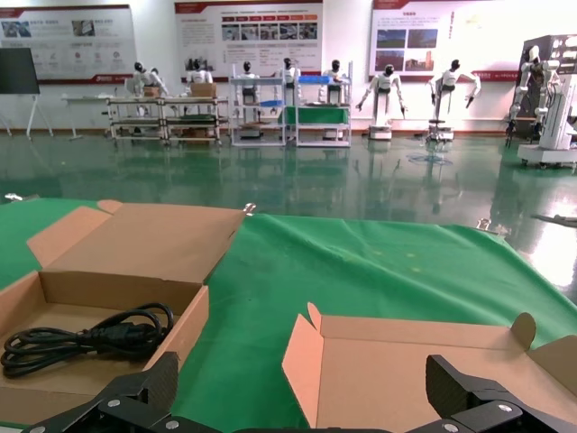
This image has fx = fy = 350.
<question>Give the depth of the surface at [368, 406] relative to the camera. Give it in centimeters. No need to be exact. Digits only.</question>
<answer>35</answer>
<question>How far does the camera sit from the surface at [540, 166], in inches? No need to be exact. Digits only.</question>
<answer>174</answer>
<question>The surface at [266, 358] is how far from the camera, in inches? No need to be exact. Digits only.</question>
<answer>16</answer>
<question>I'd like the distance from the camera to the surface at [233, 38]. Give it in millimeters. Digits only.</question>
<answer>5537</answer>
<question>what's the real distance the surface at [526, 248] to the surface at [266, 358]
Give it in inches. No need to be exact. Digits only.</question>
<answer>103</answer>
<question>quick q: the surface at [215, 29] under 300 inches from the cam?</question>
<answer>Yes</answer>
